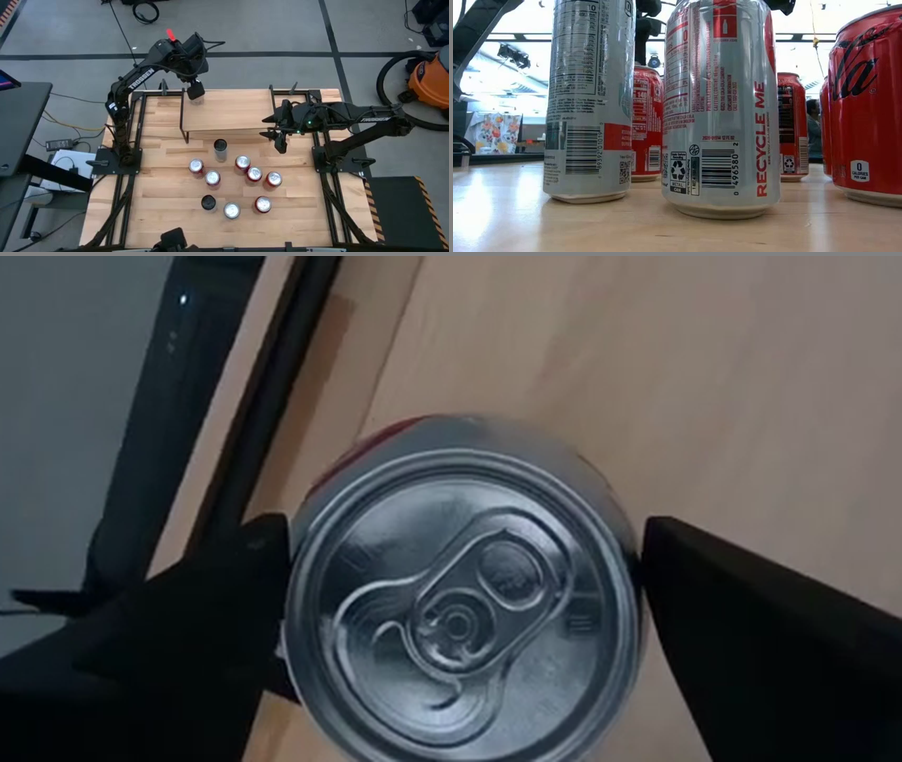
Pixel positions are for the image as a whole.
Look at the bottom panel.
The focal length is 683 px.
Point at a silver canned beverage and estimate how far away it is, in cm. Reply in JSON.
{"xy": [457, 605], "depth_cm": 10.1}
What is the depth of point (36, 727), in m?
0.045
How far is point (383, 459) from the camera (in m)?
0.103
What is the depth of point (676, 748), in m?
0.216
